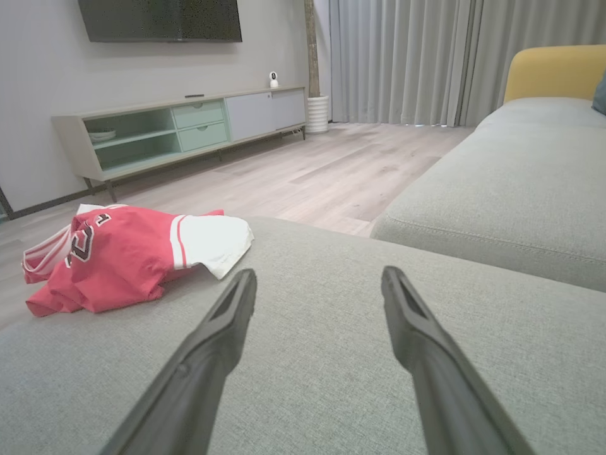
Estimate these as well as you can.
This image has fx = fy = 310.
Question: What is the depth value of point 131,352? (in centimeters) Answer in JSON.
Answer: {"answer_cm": 29}

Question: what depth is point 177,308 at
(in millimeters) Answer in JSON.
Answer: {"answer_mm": 341}

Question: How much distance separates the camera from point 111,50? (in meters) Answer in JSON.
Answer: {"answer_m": 2.08}

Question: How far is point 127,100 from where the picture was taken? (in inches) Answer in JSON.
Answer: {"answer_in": 87}

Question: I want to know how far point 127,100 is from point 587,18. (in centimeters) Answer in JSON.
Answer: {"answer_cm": 368}

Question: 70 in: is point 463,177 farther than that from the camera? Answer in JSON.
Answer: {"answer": false}

